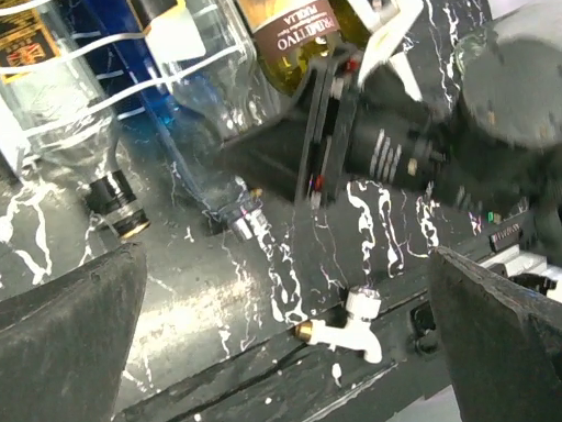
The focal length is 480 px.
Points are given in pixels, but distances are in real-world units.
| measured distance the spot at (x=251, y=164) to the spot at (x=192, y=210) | 16.3 centimeters |
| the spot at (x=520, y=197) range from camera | 26.4 centimeters |
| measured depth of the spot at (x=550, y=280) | 54.2 centimeters |
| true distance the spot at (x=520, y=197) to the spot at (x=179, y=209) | 31.7 centimeters |
